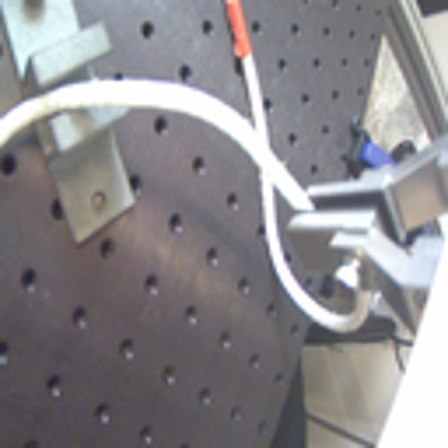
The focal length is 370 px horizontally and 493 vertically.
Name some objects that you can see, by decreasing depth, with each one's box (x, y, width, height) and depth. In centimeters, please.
1. blue plastic part: [357, 140, 39, 28], 24.6 cm
2. metal bracket: [4, 0, 132, 245], 12.7 cm

